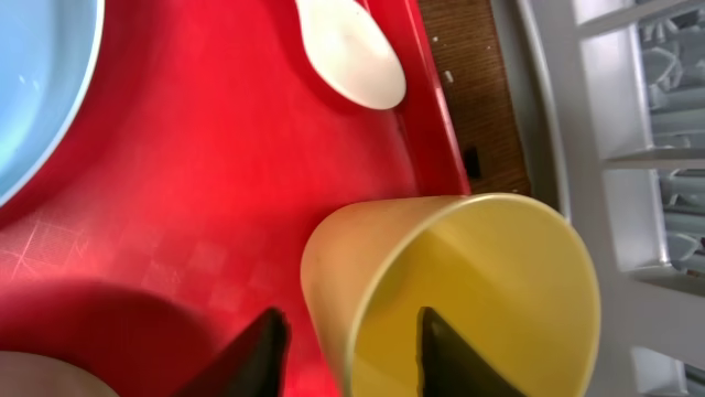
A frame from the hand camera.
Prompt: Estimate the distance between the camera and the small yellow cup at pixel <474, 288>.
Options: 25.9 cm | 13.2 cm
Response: 13.2 cm

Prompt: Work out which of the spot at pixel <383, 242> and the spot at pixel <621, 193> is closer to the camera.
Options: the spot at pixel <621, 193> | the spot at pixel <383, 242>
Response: the spot at pixel <383, 242>

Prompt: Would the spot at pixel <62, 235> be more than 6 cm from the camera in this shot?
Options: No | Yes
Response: Yes

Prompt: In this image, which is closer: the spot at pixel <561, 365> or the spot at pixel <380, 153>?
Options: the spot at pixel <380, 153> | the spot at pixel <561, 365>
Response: the spot at pixel <561, 365>

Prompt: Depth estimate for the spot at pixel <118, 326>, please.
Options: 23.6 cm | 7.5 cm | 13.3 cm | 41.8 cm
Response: 13.3 cm

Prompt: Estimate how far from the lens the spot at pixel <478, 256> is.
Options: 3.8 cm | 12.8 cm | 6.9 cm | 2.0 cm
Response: 12.8 cm

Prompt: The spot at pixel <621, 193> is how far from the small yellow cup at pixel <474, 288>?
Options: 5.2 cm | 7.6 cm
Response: 7.6 cm

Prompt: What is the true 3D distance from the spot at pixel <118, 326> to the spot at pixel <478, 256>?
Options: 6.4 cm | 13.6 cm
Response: 13.6 cm

